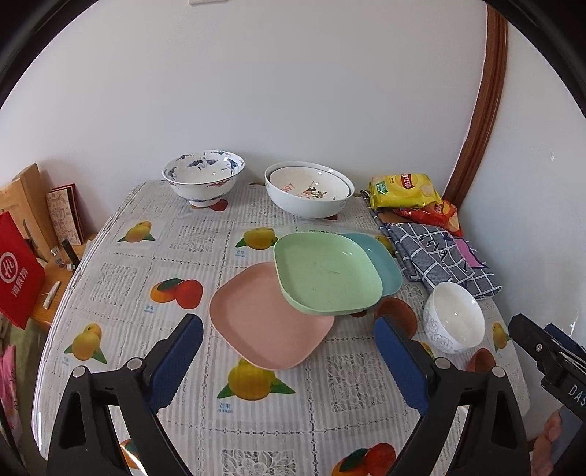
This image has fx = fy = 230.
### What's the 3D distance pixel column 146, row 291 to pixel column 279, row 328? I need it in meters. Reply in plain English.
Approximately 0.207 m.

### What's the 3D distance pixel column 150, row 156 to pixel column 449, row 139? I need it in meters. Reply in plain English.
Approximately 0.881 m.

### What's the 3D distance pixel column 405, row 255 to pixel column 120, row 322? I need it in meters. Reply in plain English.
Approximately 0.490 m.

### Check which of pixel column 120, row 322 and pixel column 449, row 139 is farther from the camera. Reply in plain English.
It would be pixel column 449, row 139.

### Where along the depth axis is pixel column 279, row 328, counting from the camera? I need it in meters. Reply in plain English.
Looks like 0.281 m.

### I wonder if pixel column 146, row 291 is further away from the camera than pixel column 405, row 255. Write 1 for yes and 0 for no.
0

